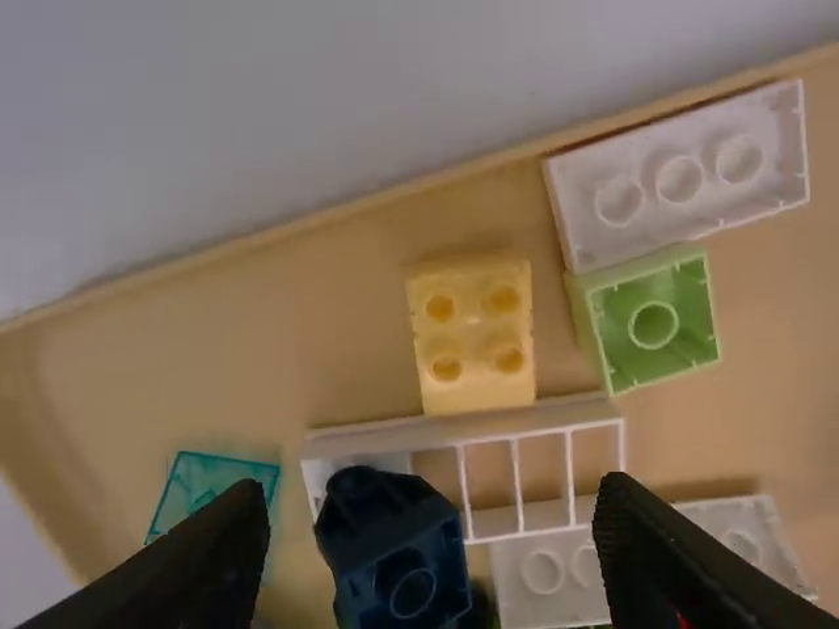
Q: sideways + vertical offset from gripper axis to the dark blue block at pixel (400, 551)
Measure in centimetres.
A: The sideways and vertical offset from the gripper's axis to the dark blue block at pixel (400, 551) is 0.8 centimeters left and 3.6 centimeters down.
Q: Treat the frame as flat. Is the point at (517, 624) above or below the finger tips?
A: The point at (517, 624) appears below the finger tips in the frame.
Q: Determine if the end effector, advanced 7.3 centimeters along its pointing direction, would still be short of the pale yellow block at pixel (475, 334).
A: No
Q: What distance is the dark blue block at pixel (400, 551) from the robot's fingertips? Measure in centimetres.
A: Approximately 4.1 centimeters.
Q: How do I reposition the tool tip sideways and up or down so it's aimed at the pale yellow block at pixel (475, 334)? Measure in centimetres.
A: The offset is 1.1 centimeters right and 0.8 centimeters up.
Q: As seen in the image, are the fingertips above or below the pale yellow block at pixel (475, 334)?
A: The fingertips appear below the pale yellow block at pixel (475, 334) in the image.
